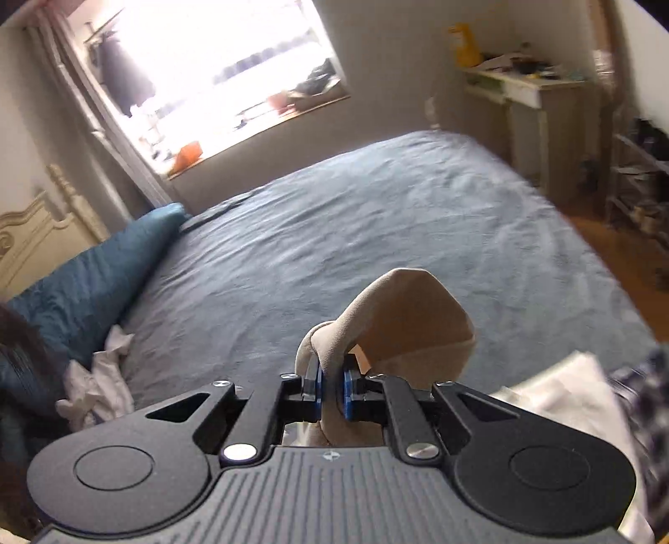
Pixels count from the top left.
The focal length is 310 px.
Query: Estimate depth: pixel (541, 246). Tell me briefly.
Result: Approximately 0.6 m.
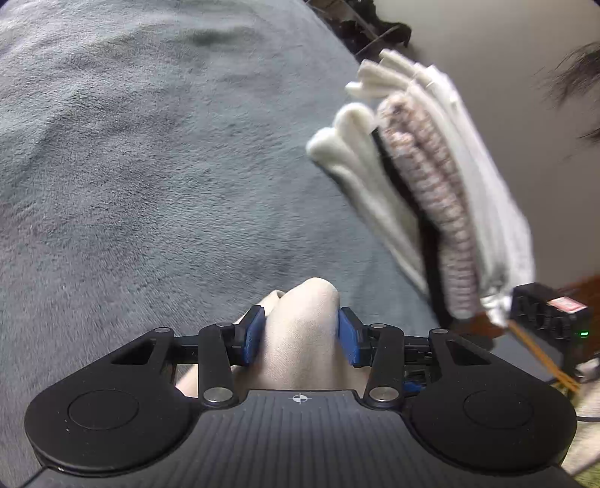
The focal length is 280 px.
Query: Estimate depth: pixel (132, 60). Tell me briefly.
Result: Approximately 0.2 m.
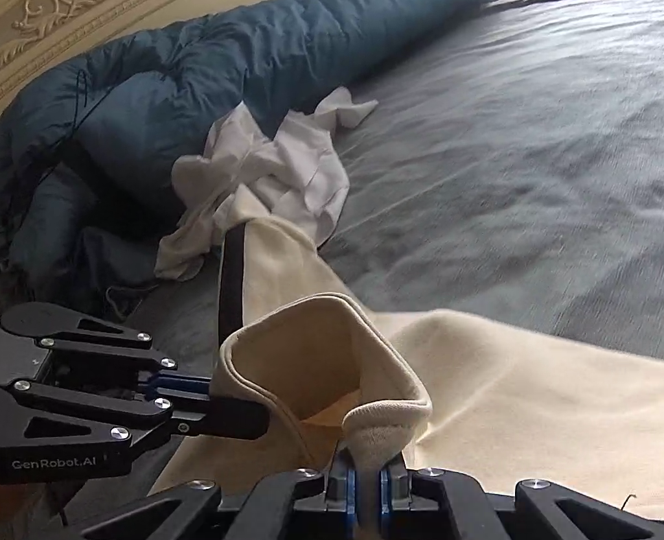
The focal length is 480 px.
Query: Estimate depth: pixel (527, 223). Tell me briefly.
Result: Approximately 0.4 m.
